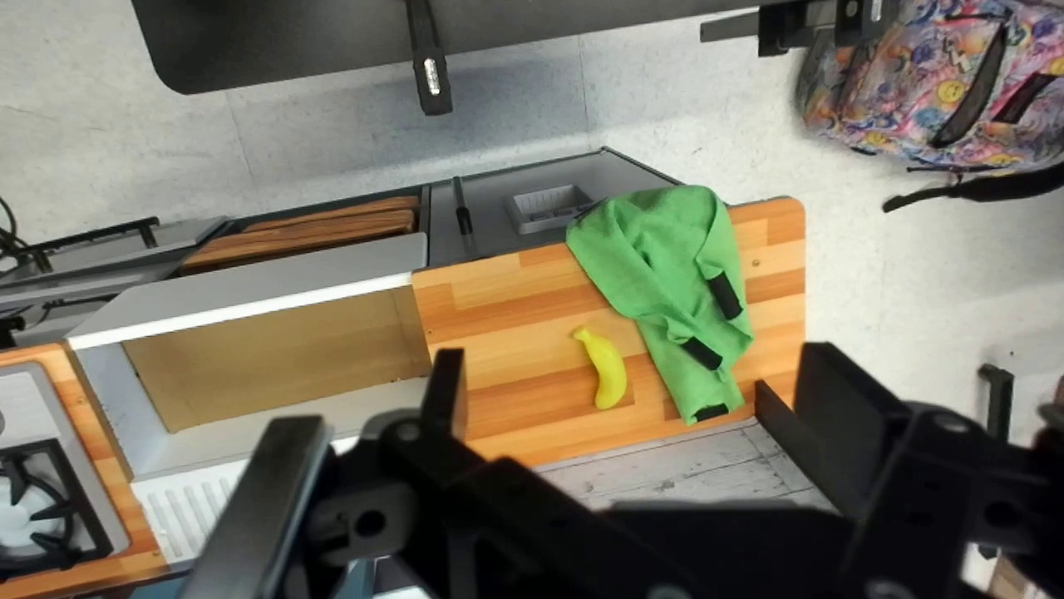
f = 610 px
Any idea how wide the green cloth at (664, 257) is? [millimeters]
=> 119 mm.
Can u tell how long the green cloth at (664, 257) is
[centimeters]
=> 20.1 cm.
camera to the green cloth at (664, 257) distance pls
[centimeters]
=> 57.0 cm.
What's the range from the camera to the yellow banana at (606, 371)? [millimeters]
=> 610 mm.
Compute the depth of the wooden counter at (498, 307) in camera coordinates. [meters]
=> 0.596 m.
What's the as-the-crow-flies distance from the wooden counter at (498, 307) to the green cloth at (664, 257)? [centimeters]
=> 16.6 cm.
